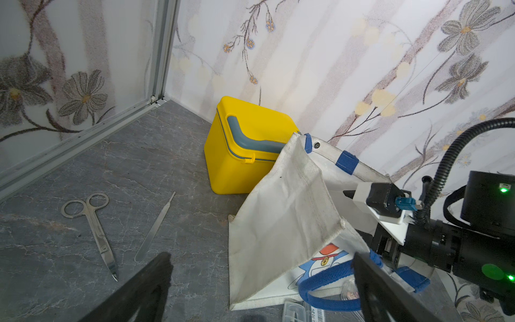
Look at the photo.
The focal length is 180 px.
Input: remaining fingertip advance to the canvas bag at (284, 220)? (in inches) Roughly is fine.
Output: 5
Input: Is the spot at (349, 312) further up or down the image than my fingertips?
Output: down
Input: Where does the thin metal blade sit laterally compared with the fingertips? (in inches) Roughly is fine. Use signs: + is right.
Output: -7
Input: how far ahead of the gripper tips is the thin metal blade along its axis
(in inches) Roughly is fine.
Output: 6
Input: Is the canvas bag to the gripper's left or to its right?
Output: right
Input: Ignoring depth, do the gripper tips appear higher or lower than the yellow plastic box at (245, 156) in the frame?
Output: lower
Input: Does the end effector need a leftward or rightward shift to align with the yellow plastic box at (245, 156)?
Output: left
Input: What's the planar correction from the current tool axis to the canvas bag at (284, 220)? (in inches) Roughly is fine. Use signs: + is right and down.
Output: 1, 4
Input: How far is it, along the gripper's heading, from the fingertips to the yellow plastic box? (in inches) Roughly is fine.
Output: 9
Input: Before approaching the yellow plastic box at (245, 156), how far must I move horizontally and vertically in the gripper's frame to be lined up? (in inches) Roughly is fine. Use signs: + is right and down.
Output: -1, 2
